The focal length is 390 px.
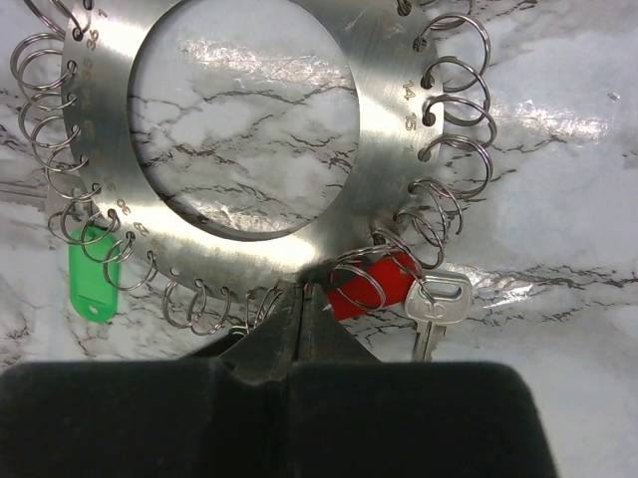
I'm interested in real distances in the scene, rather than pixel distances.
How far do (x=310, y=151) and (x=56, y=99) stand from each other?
10.4 centimetres

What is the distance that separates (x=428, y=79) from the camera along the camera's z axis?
122mm

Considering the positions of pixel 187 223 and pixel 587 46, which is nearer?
pixel 587 46

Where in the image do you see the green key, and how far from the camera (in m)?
(93, 274), 0.173 m

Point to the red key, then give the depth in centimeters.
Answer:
(367,285), 14.9 centimeters

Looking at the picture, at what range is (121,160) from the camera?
0.496 feet

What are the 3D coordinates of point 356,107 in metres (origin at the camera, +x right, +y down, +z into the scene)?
(0.012, -0.046, 0.133)

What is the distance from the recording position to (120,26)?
0.136m

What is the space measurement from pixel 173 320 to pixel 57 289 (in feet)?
0.198

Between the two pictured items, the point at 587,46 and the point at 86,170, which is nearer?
the point at 587,46

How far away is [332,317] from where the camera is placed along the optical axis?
0.352 ft

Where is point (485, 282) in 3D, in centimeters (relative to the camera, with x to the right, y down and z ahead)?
(6.1, 1.5, 14.5)

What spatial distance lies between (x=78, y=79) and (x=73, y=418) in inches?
5.95

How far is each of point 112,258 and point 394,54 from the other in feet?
0.451

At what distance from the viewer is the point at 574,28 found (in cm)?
11.5

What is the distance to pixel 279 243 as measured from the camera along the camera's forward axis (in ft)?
0.491

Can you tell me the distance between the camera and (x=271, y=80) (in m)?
0.136

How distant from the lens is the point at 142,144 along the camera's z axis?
152 millimetres
